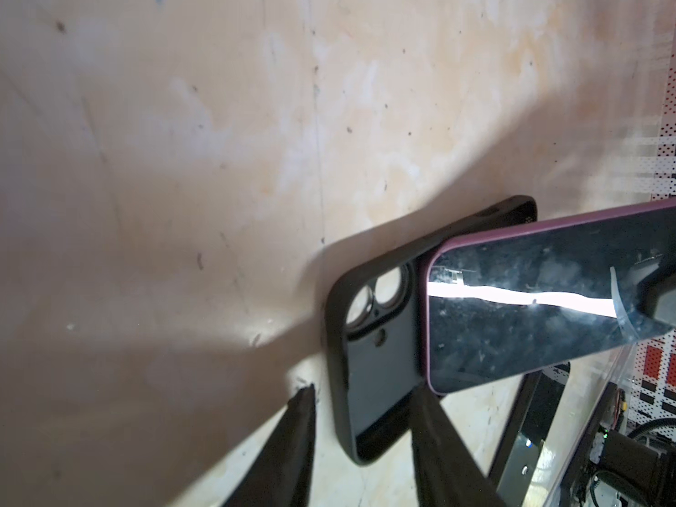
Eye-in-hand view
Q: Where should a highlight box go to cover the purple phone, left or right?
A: right
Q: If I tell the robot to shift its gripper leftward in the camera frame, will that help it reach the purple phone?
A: no
